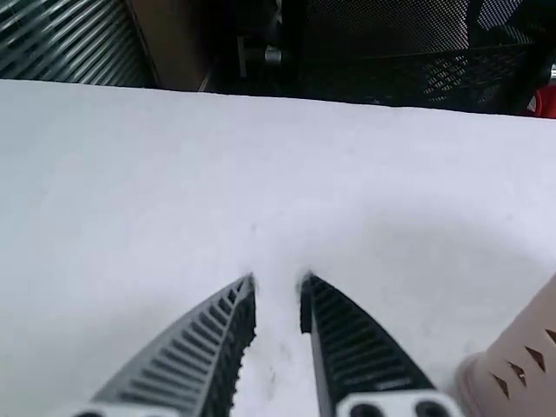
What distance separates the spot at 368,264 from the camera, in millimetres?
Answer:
The depth is 244 millimetres.
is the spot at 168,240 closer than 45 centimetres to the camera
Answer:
Yes.
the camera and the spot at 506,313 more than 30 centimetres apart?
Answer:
No.
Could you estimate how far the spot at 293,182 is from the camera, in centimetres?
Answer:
Close to 28.6 centimetres.
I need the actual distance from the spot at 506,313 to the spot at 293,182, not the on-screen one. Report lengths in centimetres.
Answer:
Best guess: 15.3 centimetres.
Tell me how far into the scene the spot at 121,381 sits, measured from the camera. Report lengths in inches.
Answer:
It's roughly 3.4 inches from the lens.
